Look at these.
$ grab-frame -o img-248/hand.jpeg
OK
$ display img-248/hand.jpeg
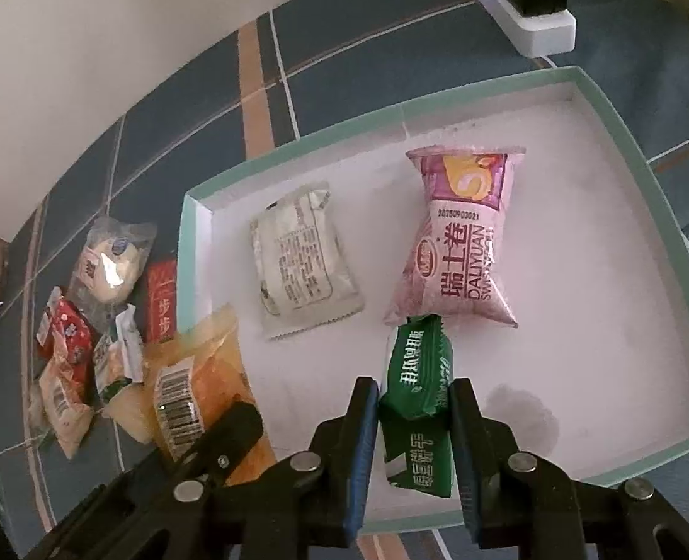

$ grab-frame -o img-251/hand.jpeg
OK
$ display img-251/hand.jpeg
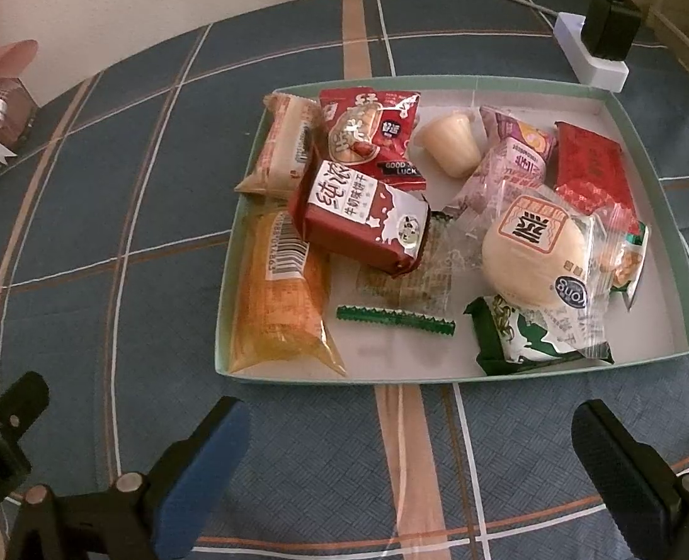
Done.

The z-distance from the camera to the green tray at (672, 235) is 0.19 m.
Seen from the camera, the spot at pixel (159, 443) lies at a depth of 0.22 m.
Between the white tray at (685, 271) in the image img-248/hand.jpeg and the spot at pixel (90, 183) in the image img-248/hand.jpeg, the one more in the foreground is the white tray at (685, 271) in the image img-248/hand.jpeg.
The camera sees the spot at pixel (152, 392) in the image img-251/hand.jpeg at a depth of 0.24 m.
